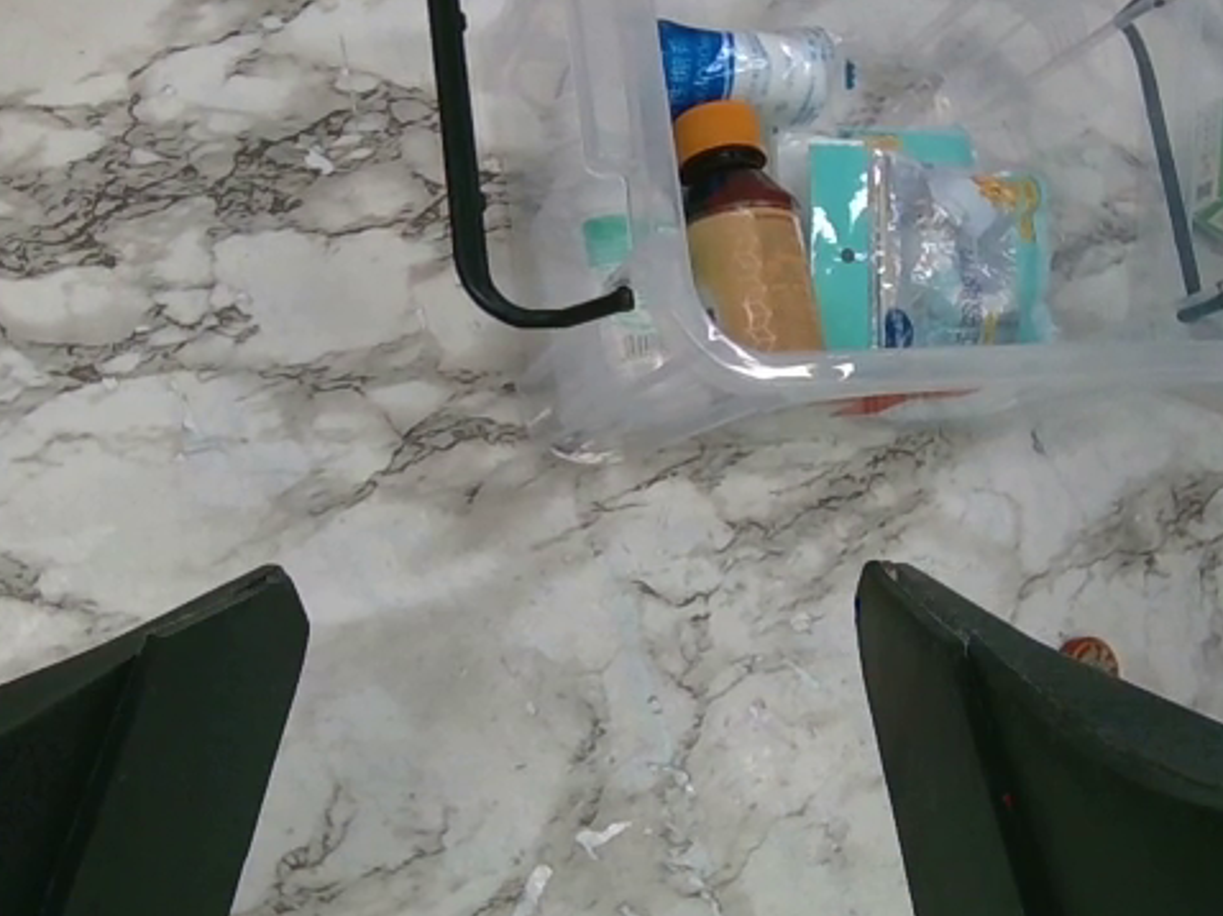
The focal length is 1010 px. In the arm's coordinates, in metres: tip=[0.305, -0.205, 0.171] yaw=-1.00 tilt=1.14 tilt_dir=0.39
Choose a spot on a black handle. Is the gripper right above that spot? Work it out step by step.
Black handle: pixel (449, 24)
Going straight down, the gripper lands at: (402, 643)
Gap right in the picture ≈ -0.009 m, after correcting for the viewing angle (in raw pixels, the point is right of the landing spot)
Gap up in the picture ≈ 0.143 m
Picture right, in the arm's axes = (cos(yaw), sin(yaw)) = (cos(-1.00), sin(-1.00)) = (0.540, -0.841)
Picture up, in the arm's axes = (-sin(yaw), cos(yaw)) = (0.841, 0.540)
Move = gap right × picture right + gap up × picture up = -0.009 × (0.540, -0.841) + 0.143 × (0.841, 0.540) = (0.115, 0.085) m
Target = tip + move = (0.305, -0.205) + (0.115, 0.085) = (0.420, -0.120) m
Length of the move = √(0.115² + 0.085²) = 0.143 m
Lined up (within 0.02 m)? 0.143 ≥ 0.02, so no
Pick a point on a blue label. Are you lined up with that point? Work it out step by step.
Blue label: pixel (699, 57)
Going straight down, the gripper lands at: (402, 643)
Gap right in the picture ≈ 0.081 m
Gap up in the picture ≈ 0.185 m
Picture right, in the arm's axes = (cos(yaw), sin(yaw)) = (cos(-1.00), sin(-1.00)) = (0.540, -0.841)
Picture up, in the arm's axes = (-sin(yaw), cos(yaw)) = (0.841, 0.540)
Move = gap right × picture right + gap up × picture up = 0.081 × (0.540, -0.841) + 0.185 × (0.841, 0.540) = (0.199, 0.032) m
Target = tip + move = (0.305, -0.205) + (0.199, 0.032) = (0.504, -0.173) m
Length of the move = √(0.199² + 0.032²) = 0.202 m
Lined up (within 0.02 m)? 0.202 ≥ 0.02, so no
